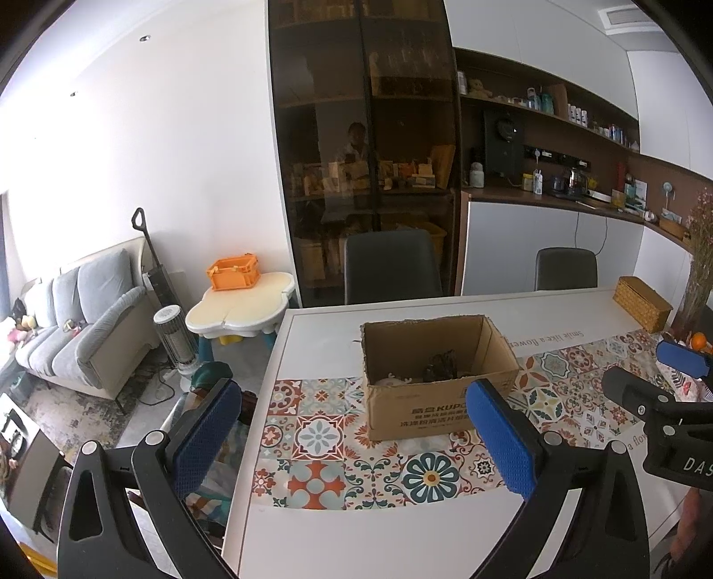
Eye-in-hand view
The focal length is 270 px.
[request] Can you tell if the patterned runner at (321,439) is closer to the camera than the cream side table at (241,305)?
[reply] yep
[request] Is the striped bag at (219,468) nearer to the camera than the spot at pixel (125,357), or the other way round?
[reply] striped bag at (219,468)
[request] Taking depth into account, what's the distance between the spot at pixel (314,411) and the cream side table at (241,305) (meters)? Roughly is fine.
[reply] 1.04
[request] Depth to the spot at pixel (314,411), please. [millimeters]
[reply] 495
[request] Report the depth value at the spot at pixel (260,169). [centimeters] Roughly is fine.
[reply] 142
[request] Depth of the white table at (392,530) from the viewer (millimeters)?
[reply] 286
